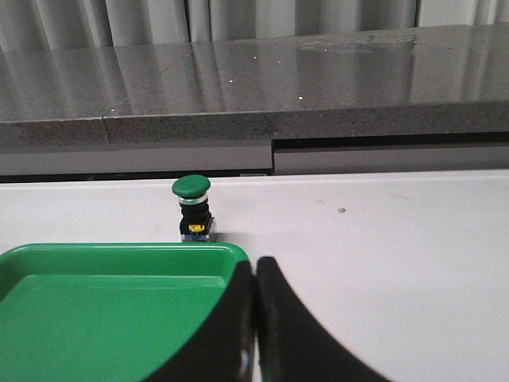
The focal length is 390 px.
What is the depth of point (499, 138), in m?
0.511
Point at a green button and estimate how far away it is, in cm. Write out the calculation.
Pixel: (192, 186)
Opposite edges: (172, 189), (209, 183)
Apparent span = √((209 - 172)² + (189 - 183)²) = 37 px
Real span ≈ 3.7 cm
Depth = focal length × real span / apparent span = 390 × 3.7 / 37 = 39.0 cm
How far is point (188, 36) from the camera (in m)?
1.065
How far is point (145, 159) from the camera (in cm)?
56.6
